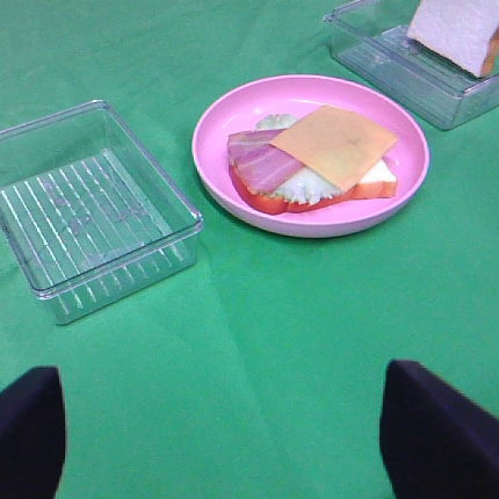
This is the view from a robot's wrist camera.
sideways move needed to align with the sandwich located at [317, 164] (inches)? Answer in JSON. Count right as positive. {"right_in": 3.5}
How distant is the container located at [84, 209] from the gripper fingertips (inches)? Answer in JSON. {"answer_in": 16.3}
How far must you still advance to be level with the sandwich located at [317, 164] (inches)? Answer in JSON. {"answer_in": 15.4}
